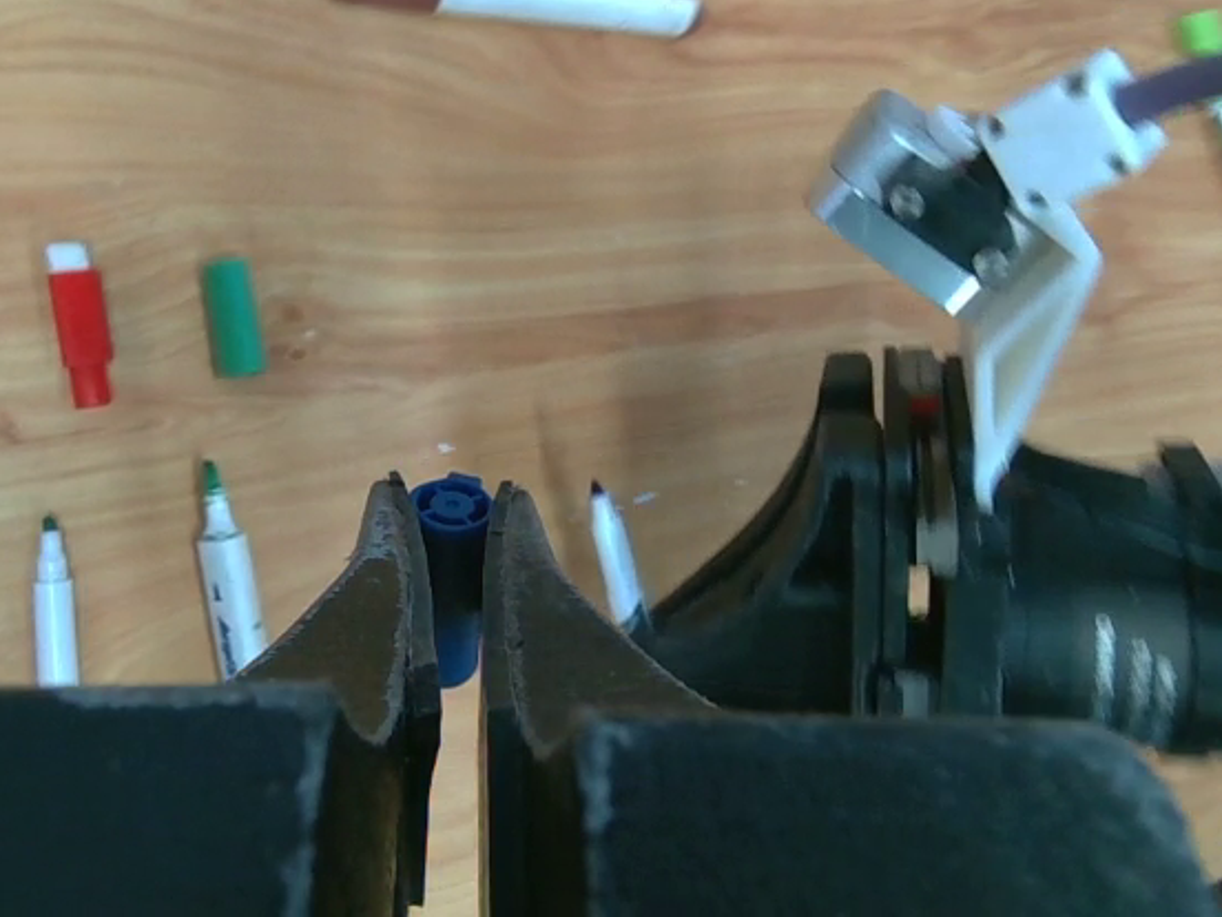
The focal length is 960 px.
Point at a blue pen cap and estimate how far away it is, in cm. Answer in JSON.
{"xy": [452, 501], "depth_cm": 13.3}
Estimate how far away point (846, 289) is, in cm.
34.3
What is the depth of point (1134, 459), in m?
0.400
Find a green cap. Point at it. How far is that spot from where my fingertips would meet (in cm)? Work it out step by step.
Where the fingertips would meet: pixel (464, 506), depth ≈ 14.9 cm
Green cap: pixel (237, 351), depth ≈ 25.0 cm
Forward = object depth − fingertip depth = 25.0 − 14.9 = 10.1 cm
Right of the fingertips ≈ -6.0 cm
Down from the fingertips ≈ -2.9 cm
Total distance = √(forward² + right² + down²) = √(10.1² + (-6.0)² + (-2.9)²) = 12.1 cm
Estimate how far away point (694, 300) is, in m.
0.317
